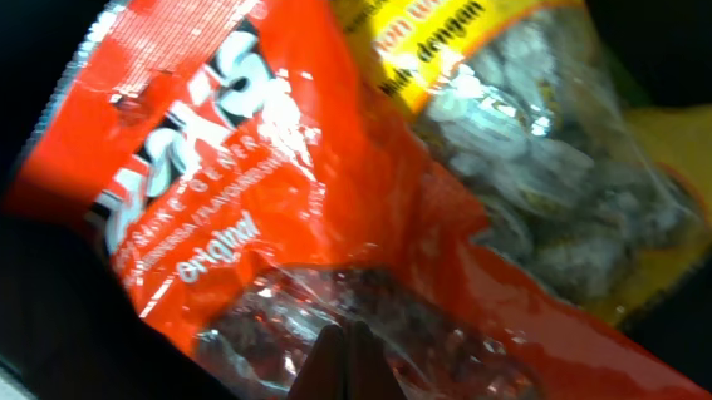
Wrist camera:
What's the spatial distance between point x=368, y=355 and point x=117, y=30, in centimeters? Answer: roughly 9 cm
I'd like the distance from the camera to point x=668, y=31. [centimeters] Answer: Around 12 cm.
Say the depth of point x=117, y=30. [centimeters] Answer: The camera is 9 cm from point x=117, y=30.
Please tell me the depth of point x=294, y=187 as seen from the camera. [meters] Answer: About 0.09 m from the camera.
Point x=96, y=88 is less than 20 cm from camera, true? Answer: yes
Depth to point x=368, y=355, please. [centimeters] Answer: I'd say 7 cm.
